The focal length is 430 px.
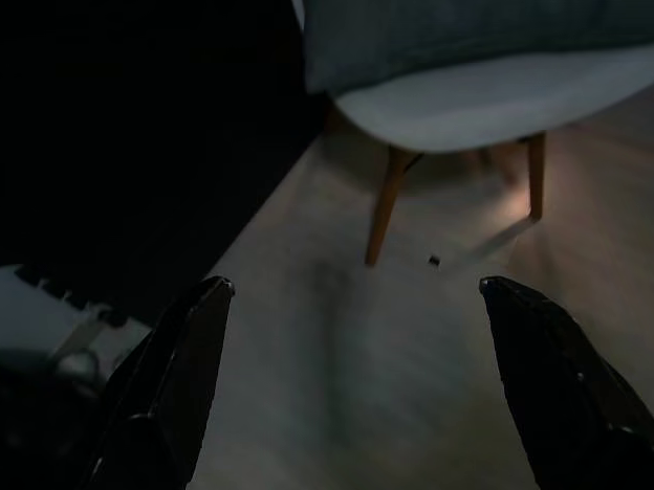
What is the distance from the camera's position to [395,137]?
0.485 m

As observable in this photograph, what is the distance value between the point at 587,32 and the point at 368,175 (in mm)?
539

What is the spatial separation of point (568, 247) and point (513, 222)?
0.380 feet

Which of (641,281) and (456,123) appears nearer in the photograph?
(456,123)

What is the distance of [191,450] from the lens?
0.082 metres

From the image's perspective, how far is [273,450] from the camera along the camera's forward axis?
797mm

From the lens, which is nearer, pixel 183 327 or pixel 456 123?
pixel 183 327

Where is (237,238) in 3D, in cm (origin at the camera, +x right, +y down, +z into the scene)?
(-19.3, -1.5, 92.2)

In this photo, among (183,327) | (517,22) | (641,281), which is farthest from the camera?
(641,281)

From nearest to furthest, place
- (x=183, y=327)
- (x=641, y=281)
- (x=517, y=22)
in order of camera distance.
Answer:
1. (x=183, y=327)
2. (x=517, y=22)
3. (x=641, y=281)

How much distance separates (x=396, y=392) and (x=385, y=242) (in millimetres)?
297

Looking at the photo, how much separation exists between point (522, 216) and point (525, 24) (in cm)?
51.1

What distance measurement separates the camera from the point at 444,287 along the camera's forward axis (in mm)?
848

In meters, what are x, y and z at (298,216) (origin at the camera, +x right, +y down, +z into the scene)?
(-0.063, -0.063, 0.931)

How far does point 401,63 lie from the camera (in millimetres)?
467

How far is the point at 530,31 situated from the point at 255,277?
2.096ft

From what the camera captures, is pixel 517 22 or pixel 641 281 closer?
pixel 517 22

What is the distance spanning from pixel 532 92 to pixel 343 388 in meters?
0.598

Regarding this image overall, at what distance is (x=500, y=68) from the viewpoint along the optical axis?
0.493 m

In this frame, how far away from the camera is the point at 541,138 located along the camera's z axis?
2.300 ft

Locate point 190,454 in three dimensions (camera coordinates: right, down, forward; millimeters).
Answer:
(-26, 40, 81)

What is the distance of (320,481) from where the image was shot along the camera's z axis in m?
0.781

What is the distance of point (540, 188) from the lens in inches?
31.30
